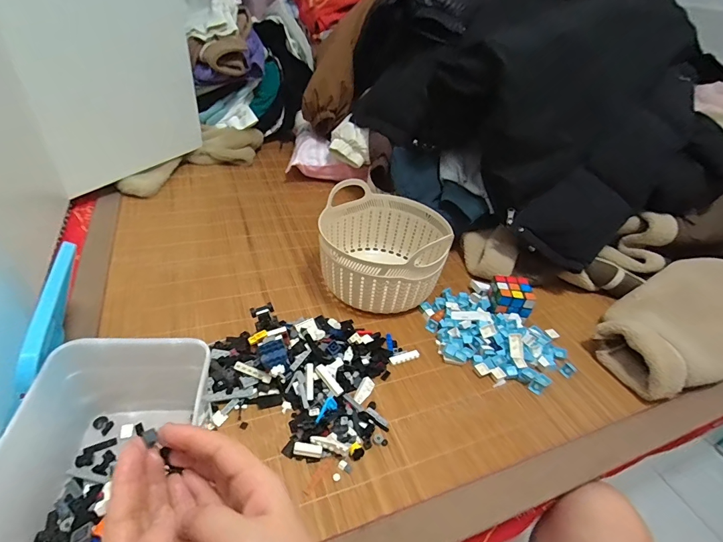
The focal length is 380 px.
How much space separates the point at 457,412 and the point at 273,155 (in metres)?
0.89

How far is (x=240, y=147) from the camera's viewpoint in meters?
1.02

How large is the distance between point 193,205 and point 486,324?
0.67m

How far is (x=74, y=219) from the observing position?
2.491 ft

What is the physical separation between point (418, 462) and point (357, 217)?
44.9 centimetres

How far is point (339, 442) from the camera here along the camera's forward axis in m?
0.45

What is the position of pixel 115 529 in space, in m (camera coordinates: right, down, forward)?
(-0.143, 0.150, 0.223)

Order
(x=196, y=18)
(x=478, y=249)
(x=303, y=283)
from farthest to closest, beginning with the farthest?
(x=196, y=18)
(x=478, y=249)
(x=303, y=283)

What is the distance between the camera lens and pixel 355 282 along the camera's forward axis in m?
0.60

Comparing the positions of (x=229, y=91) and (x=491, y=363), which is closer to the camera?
(x=491, y=363)

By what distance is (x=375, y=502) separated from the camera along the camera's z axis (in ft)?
1.39

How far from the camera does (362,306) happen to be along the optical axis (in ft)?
2.05

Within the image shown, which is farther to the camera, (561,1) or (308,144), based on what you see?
(308,144)

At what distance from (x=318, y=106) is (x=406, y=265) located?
0.58 metres

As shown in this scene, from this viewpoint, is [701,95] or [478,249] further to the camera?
[701,95]

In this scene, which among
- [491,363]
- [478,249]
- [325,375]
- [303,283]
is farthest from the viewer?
[478,249]

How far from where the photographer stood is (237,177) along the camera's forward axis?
38.77 inches

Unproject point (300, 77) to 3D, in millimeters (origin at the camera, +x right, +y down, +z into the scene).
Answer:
(-179, -565, 1123)

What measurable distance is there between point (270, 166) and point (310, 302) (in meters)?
0.56

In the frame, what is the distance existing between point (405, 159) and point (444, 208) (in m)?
0.14

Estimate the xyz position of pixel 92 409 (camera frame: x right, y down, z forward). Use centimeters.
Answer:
(-31.1, 16.0, 44.3)

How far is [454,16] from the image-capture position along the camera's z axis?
30.54 inches

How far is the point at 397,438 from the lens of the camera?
482 mm
